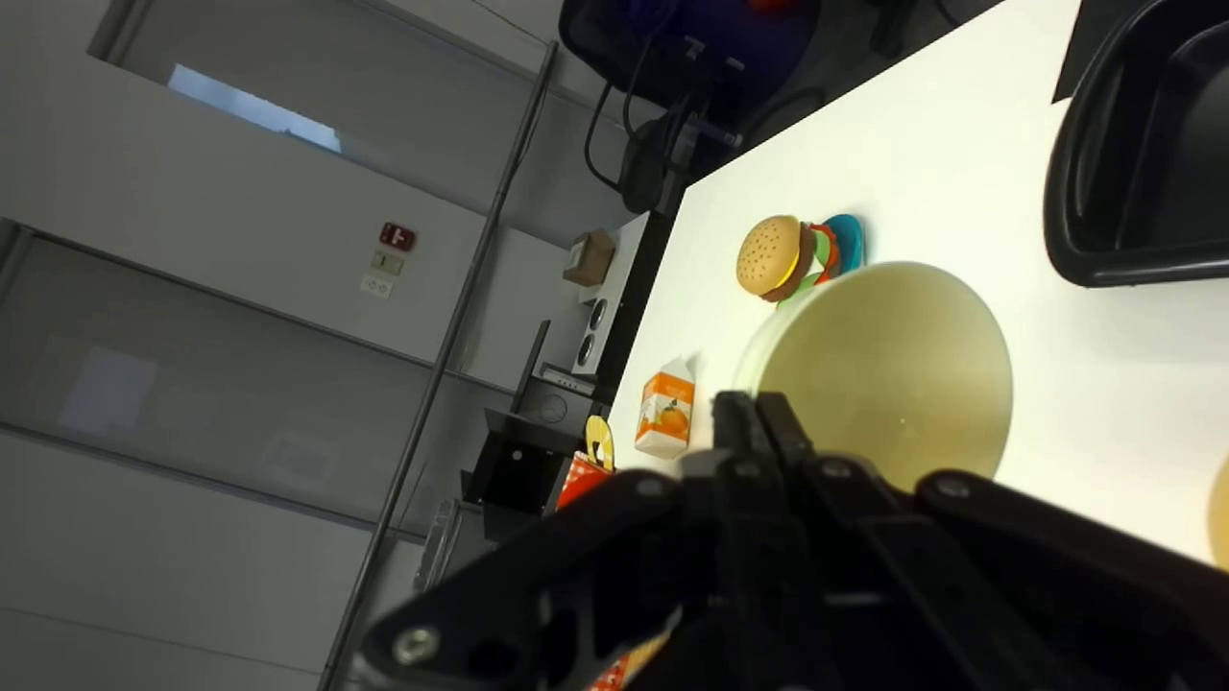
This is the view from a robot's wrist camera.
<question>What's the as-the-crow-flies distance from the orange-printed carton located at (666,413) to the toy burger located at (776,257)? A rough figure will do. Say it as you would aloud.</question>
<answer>twenty-two centimetres</answer>
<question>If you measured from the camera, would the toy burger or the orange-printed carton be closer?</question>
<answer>the toy burger</answer>
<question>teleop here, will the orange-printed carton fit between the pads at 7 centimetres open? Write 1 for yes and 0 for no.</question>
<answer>1</answer>
